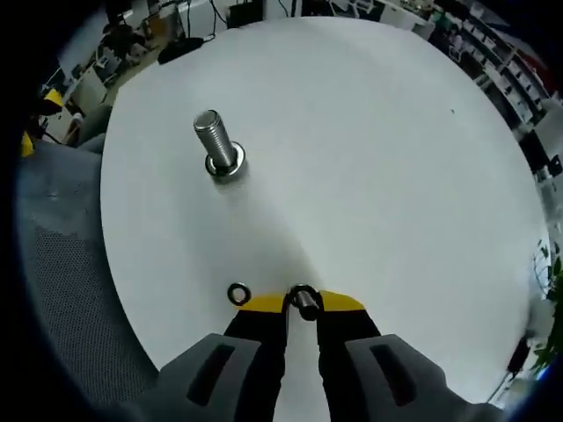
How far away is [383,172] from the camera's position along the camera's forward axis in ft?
0.560

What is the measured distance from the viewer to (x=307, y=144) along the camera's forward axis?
0.174 metres

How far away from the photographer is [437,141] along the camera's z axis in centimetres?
19.4

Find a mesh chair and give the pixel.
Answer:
[62, 290]

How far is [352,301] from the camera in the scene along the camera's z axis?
0.088 meters

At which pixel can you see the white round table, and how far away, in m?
(379, 158), 0.175 m

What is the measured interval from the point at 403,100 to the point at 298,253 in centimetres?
26.6

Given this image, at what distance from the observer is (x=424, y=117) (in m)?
0.206

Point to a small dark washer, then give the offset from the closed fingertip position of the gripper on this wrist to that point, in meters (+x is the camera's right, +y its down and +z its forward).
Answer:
[230,295], offset (-0.063, 0.013, 0.004)

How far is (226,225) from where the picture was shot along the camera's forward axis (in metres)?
0.148

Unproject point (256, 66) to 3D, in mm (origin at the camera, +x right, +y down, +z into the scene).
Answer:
(-59, -217, 213)

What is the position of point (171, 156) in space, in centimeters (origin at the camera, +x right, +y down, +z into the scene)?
(-13.5, -5.9, 16.3)

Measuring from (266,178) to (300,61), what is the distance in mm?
216

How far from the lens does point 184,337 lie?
11.6 centimetres

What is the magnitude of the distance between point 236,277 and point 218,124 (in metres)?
0.113

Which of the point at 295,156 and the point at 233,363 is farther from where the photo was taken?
the point at 295,156

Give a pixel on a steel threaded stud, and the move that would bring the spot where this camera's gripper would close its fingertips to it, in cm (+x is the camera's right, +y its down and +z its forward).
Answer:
(215, 145), offset (-6.7, -10.1, -1.1)

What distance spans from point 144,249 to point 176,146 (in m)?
0.115

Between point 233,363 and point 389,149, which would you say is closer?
point 233,363

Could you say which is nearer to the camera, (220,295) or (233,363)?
(233,363)

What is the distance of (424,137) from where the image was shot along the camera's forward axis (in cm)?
19.3
